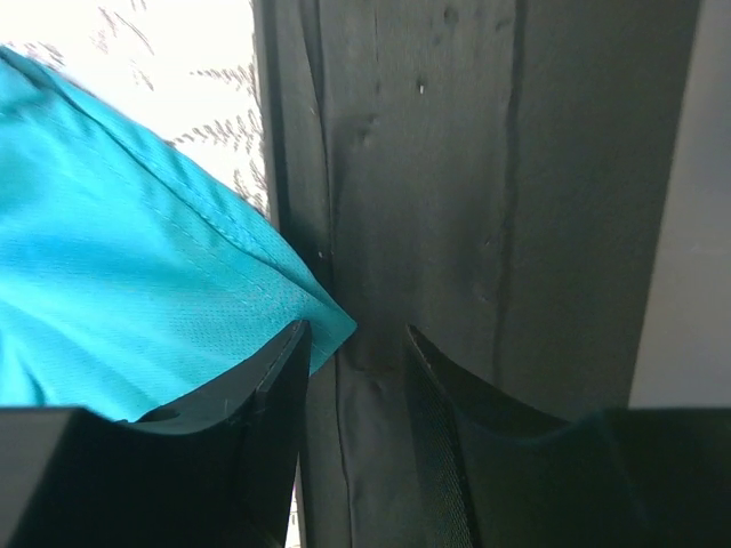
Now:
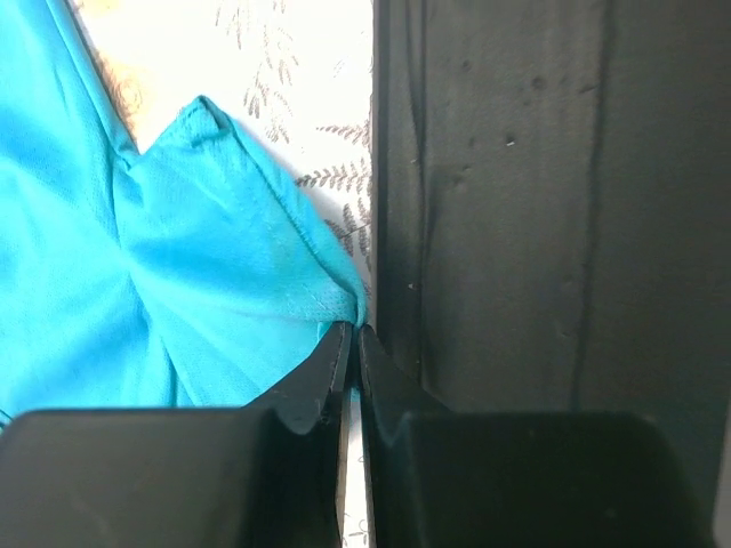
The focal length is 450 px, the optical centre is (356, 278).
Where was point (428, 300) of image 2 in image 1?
[340, 271]
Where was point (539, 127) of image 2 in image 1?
[453, 69]
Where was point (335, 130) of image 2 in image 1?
[213, 75]
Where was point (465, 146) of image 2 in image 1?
[370, 93]
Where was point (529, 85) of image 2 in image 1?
[440, 17]
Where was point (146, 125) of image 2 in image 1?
out of view
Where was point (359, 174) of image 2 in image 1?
[247, 131]
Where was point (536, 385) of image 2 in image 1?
[457, 351]
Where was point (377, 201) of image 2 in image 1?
[273, 161]
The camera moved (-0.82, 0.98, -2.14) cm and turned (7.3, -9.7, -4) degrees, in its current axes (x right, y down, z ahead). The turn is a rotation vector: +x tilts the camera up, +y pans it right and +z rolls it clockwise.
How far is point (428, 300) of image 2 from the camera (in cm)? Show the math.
In image 1: (340, 271)
Lens distortion: small
With the camera's turn undone = (340, 271) rotated by (-7.3, 9.7, 4) degrees = (415, 330)
Disparity in y = 330 - 300 = 30 px
Pixels from centre = 330 - 278 = 52 px
Depth = (focal length * move down - pixels from centre * move ahead) / disparity = (450 * 0.98 - 52 * (-2.14)) / 30 = (441 - (-111.28)) / 30 = 552.28 / 30 = 18.4 cm
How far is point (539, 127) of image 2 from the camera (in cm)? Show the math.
In image 1: (453, 69)
Lens distortion: small
With the camera's turn undone = (453, 69) rotated by (-7.3, 9.7, 4) degrees = (542, 136)
Disparity in y = 136 - 127 = 9 px, too small to triangulate
Depth by eye ~ 16.3 cm
